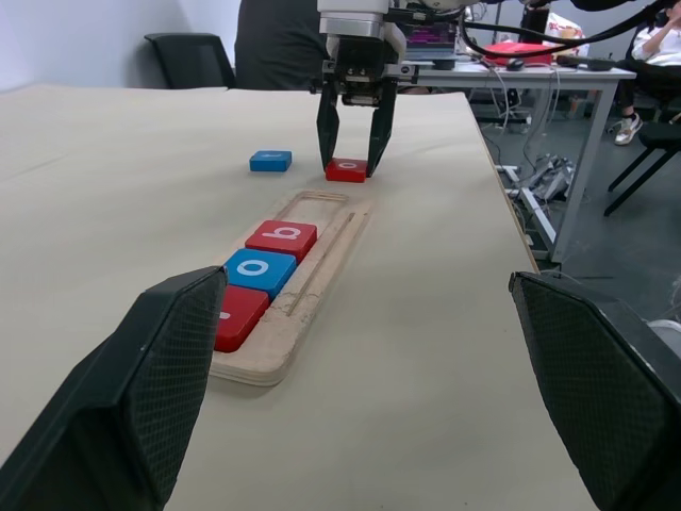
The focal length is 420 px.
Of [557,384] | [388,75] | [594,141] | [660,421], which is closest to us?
[660,421]

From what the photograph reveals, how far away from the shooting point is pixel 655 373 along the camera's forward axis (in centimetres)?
5.5

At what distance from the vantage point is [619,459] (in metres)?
0.061

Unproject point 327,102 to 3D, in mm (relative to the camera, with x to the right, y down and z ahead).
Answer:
(-5, -116, 299)

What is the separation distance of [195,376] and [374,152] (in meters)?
0.252

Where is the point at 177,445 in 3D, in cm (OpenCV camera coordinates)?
(-2.6, 3.0, 6.9)

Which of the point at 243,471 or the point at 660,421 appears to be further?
the point at 243,471

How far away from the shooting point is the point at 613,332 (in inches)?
2.48

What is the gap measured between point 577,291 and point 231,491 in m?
0.075

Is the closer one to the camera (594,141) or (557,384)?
(557,384)

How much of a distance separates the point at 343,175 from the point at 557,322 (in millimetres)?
241

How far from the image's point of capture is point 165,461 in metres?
0.065

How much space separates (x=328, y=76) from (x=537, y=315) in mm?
255

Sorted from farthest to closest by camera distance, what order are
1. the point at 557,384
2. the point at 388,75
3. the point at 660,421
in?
the point at 388,75, the point at 557,384, the point at 660,421

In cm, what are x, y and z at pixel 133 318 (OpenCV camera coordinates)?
(-3.2, 0.9, 6.6)

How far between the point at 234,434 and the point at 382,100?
10.20 inches

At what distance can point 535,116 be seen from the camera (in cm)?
138.3

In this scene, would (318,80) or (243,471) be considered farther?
(318,80)

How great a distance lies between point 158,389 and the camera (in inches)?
2.44

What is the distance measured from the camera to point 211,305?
8.5 cm

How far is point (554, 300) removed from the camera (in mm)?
78

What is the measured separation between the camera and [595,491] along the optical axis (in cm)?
6.6

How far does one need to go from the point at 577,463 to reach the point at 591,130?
4.148 feet
